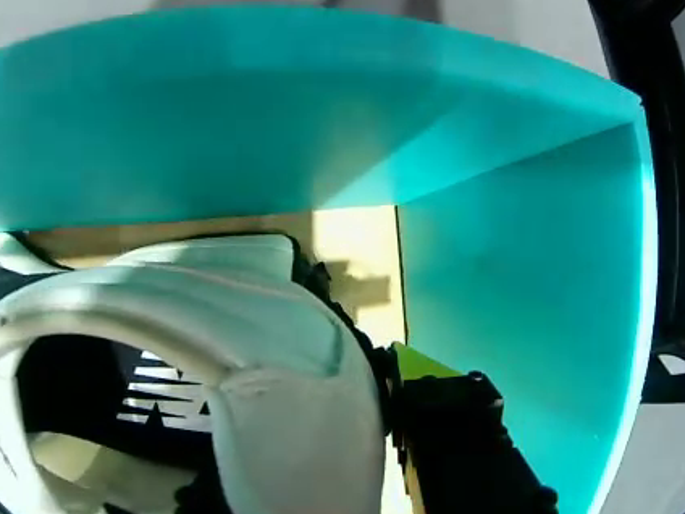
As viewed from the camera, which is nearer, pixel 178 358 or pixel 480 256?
pixel 178 358

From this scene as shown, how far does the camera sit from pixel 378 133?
61mm

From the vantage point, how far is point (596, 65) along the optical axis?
0.780 ft

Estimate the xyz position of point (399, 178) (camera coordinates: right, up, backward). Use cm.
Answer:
(1.9, 2.5, -10.8)

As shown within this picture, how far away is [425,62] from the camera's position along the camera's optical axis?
36 millimetres

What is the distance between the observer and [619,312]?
0.210 feet

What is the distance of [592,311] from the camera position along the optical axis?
0.238 ft

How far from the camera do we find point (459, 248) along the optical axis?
130 millimetres

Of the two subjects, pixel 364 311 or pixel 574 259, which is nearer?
pixel 574 259

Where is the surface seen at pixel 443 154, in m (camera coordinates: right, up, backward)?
(0.025, 0.025, -0.080)

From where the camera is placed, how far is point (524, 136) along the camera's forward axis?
66 millimetres

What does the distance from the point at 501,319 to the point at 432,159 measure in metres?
0.064

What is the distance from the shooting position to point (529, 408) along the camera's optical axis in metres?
0.099

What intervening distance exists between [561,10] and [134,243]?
1.306 feet

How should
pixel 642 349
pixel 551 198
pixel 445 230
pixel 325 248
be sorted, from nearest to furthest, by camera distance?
pixel 642 349 < pixel 551 198 < pixel 445 230 < pixel 325 248

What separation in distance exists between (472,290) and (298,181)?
0.254ft

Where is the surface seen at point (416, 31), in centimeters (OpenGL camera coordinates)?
(0.9, 2.8, -3.5)

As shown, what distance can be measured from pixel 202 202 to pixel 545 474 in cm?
15.7

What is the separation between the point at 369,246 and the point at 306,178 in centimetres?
9.1

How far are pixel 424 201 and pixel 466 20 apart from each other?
6.02 inches

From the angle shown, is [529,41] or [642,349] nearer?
[642,349]

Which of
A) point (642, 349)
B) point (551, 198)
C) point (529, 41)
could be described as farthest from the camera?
point (529, 41)

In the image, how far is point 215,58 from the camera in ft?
0.102
